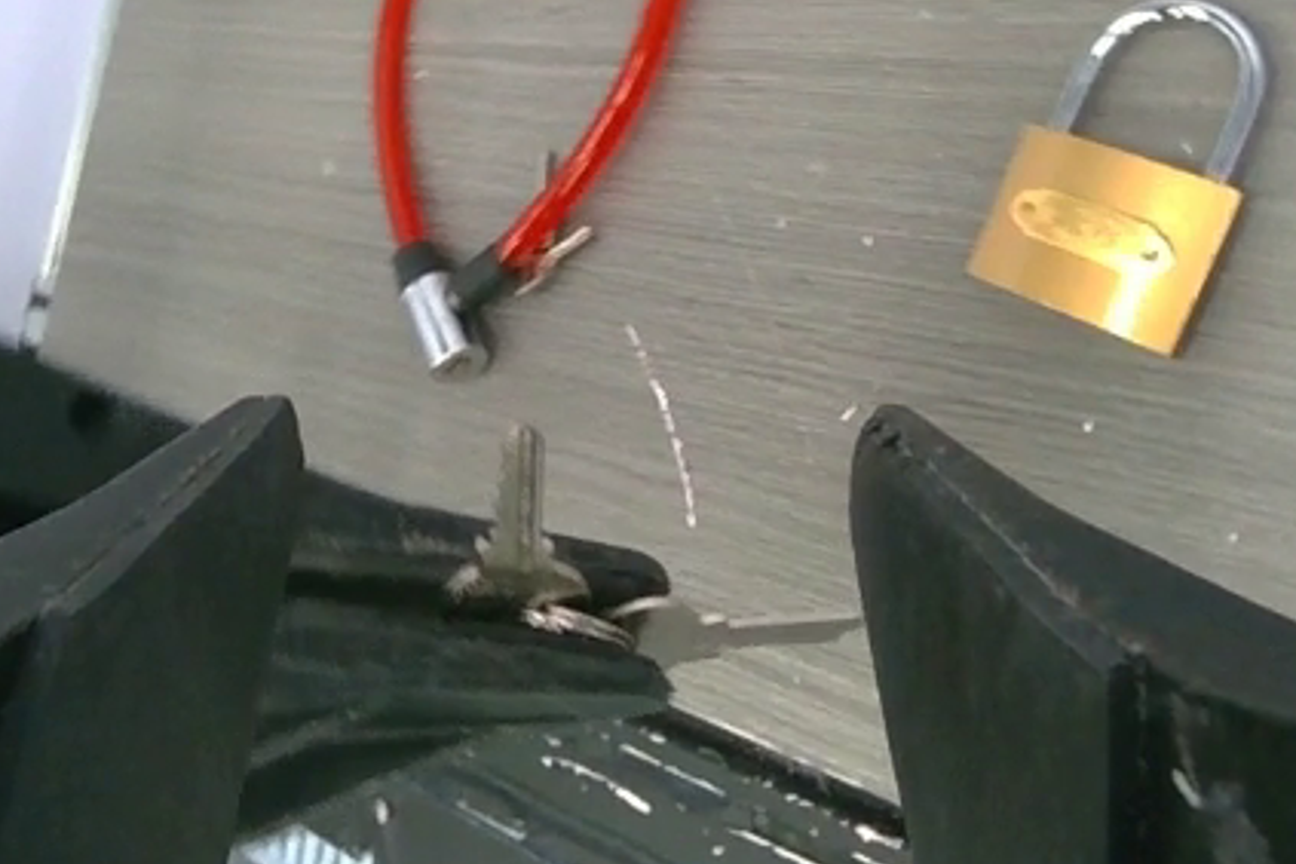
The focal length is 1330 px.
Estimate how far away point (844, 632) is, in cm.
42.6
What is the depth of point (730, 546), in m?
0.460
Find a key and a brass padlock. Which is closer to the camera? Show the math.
Key: pixel (684, 635), depth ≈ 18.4 cm
Brass padlock: pixel (1107, 225), depth ≈ 38.1 cm
Depths: 18.4 < 38.1
Closer: key
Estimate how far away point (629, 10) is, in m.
0.525
